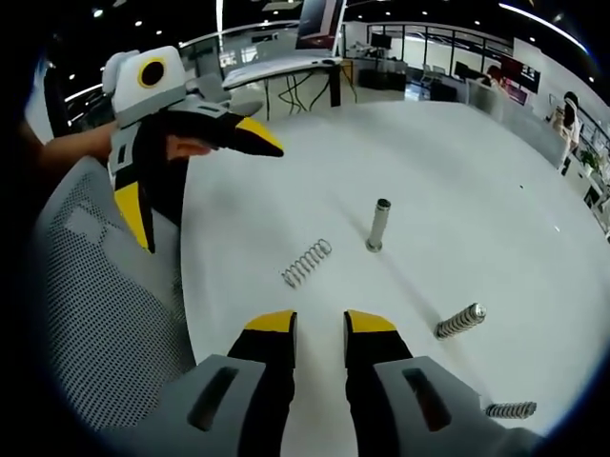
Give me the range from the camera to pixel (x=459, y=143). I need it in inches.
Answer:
14.0 inches
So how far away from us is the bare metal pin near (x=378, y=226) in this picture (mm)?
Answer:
165 millimeters
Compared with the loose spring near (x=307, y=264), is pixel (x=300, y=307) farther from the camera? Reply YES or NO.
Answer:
NO
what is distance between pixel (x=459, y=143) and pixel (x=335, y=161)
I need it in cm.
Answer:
32.7 centimeters
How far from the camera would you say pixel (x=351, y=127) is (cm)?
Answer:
39.8 centimeters
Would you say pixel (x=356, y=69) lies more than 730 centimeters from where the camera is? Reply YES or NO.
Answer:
NO
